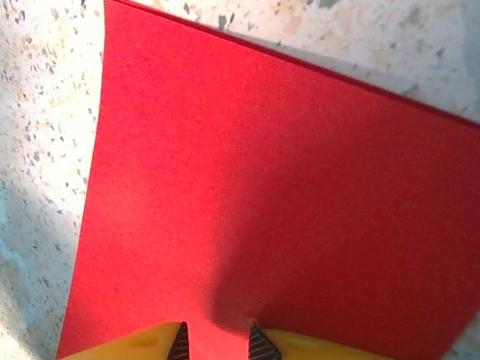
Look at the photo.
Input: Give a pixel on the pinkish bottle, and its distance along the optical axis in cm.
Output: not found
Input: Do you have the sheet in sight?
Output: yes
